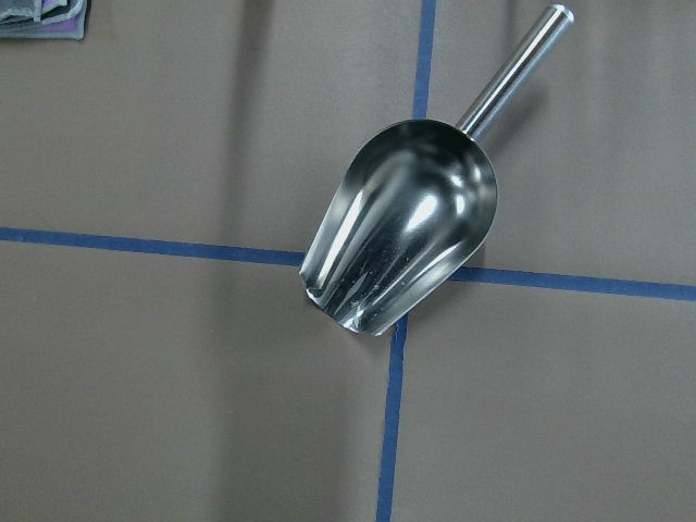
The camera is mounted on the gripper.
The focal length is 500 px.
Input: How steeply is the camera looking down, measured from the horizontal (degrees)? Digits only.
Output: 83
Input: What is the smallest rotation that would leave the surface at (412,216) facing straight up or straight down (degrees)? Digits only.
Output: 10
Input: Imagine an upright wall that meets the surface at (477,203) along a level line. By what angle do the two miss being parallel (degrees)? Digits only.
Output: 55
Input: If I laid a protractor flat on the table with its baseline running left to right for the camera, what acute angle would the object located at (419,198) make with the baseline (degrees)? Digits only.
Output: 45
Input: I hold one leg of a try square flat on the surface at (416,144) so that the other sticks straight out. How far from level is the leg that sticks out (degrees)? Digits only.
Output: 57
